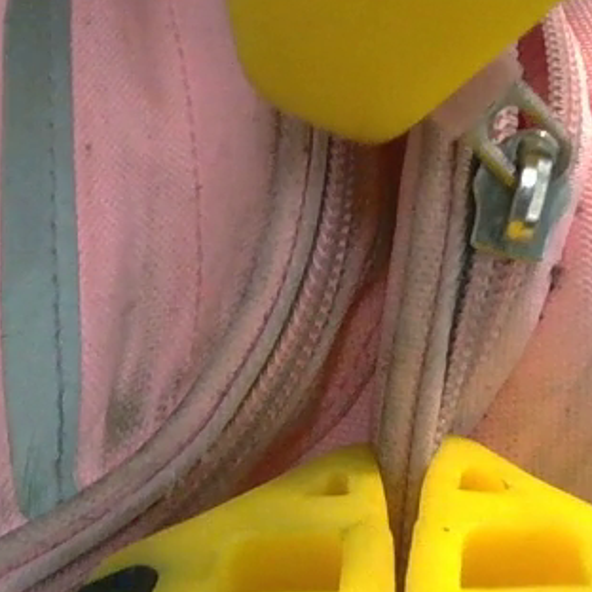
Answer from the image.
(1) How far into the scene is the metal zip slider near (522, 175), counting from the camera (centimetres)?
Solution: That's 7.9 cm.
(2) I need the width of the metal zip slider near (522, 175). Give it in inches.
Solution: 0.4 in
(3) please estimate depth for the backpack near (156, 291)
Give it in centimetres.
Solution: 9.8 cm or so.
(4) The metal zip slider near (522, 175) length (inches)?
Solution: Roughly 0.7 in at its longest.
